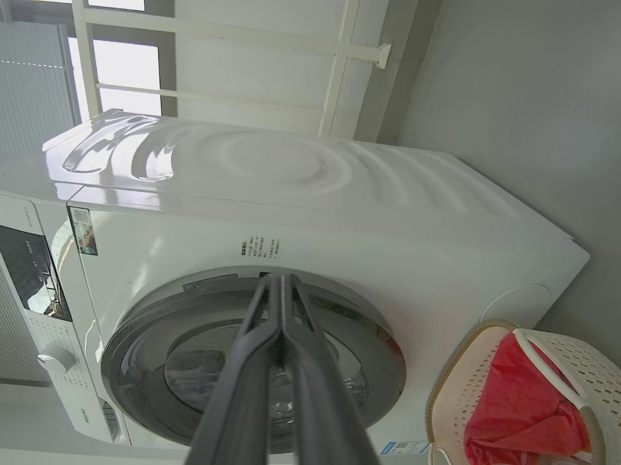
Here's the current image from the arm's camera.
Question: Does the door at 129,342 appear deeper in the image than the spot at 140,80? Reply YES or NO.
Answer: NO.

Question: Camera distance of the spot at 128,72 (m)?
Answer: Approx. 1.012 m.

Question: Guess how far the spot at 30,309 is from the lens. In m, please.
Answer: Approx. 0.432 m.

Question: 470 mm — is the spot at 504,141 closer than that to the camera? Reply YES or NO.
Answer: NO.

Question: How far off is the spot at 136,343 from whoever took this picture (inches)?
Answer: Approx. 16.4 in.

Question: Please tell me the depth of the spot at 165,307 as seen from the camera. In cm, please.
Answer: Approx. 37.6 cm.

